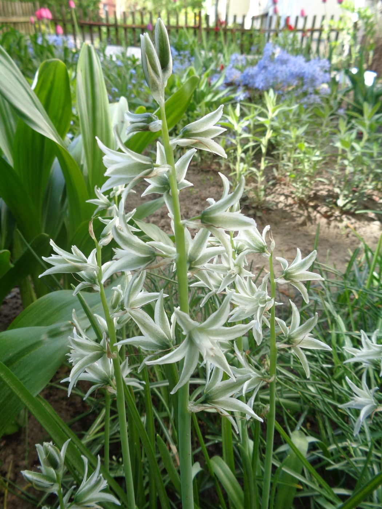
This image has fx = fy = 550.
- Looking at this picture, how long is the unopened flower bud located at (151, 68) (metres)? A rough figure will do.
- 0.03 meters
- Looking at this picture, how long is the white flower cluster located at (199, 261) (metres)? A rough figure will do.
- 0.16 meters
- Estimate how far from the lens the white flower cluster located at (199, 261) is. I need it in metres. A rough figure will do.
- 0.22 meters
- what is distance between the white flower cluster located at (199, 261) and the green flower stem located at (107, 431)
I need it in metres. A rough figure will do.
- 0.13 meters
